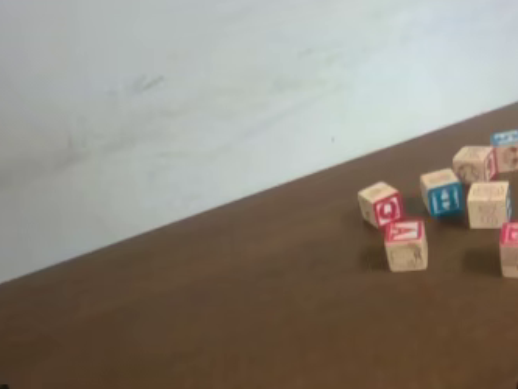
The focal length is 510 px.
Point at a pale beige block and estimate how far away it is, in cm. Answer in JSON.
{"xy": [489, 198], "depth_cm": 41.9}
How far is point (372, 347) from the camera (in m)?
0.361
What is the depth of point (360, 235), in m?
0.488
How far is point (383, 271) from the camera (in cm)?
43.3
